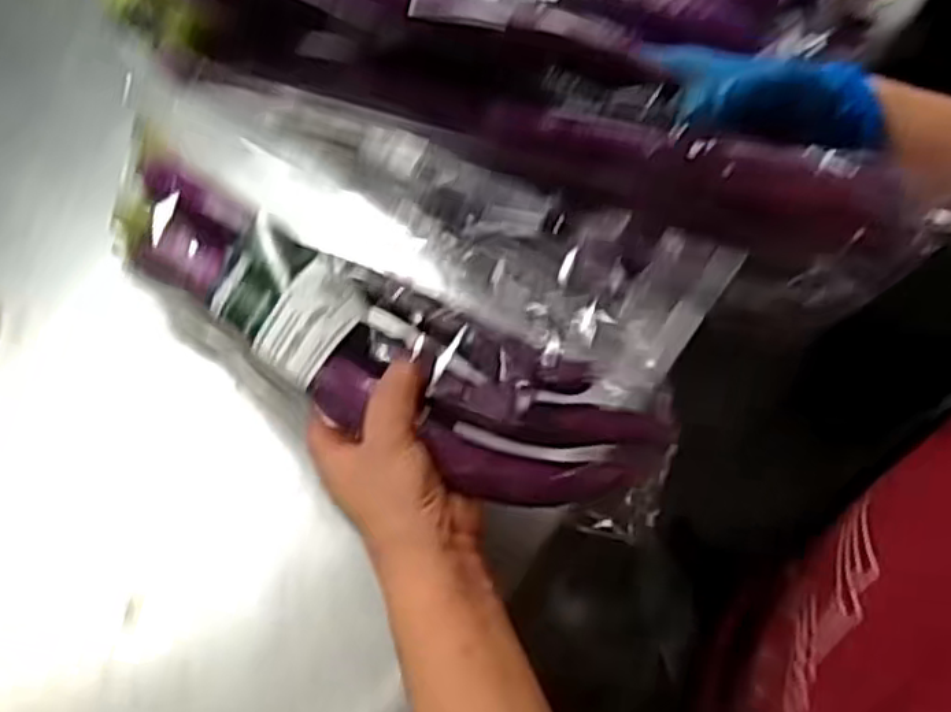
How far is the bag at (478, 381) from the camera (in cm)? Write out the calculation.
Edge pixels: (114, 214), (657, 485)
Physical size ~ 32.2 cm
Size in pixels = sqrt((657 - 114)**2 + (485 - 214)**2) = 607 px
Focal length ~ 900 px
Distance = focal length * physical size / size in pixels = 900 * 32.2 / 607 = 47.7 cm
